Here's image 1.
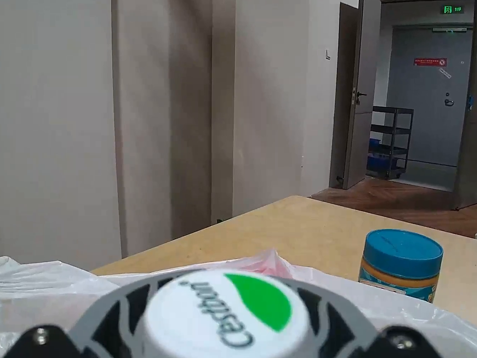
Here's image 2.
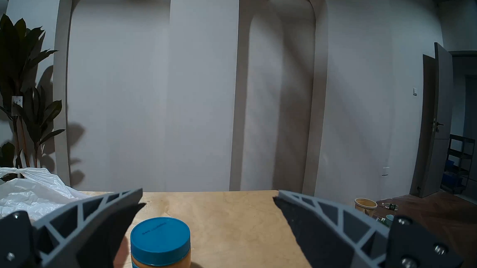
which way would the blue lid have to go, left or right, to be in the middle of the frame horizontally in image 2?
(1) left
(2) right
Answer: 2
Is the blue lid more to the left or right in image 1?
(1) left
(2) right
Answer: 2
